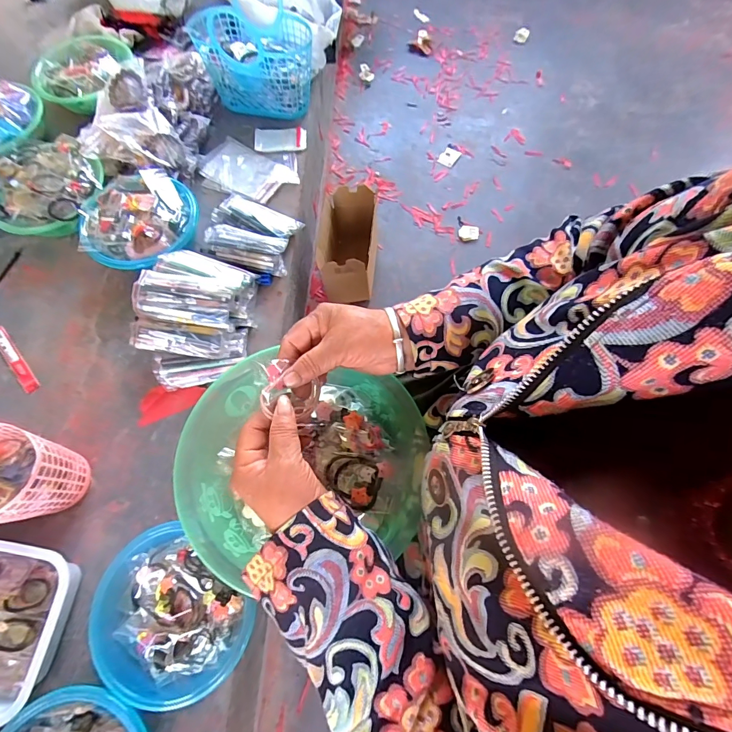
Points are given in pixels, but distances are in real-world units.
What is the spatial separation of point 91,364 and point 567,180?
4.202 ft

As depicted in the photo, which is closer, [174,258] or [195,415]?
[195,415]

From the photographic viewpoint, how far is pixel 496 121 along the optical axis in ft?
4.042

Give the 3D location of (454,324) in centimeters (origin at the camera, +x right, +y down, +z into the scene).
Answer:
(7.6, -3.6, 32.8)

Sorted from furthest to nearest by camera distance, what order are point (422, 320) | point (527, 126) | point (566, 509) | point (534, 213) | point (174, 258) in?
1. point (527, 126)
2. point (534, 213)
3. point (174, 258)
4. point (422, 320)
5. point (566, 509)

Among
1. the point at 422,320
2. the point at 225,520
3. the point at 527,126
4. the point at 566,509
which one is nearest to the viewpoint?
the point at 566,509

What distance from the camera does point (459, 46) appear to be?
1385 millimetres

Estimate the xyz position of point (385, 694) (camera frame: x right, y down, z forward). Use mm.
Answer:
(12, 210, 245)

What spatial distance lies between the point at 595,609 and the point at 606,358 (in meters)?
0.091

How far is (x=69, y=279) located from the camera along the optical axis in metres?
0.808

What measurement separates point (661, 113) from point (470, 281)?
139.9cm

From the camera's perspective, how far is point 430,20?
58.07 inches

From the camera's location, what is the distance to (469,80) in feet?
4.257

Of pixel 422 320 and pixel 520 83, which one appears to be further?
pixel 520 83

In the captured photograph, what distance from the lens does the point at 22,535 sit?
619 millimetres

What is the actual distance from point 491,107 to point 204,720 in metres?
1.669

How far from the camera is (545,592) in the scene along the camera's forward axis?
0.135m

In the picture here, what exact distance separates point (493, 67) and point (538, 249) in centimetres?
133.3

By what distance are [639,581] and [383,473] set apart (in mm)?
286

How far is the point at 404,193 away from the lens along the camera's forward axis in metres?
1.123

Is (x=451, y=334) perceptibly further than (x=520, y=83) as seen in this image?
No

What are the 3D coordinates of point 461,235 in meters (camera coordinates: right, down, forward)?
(0.263, -0.357, 1.049)

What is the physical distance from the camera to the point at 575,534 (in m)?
0.132
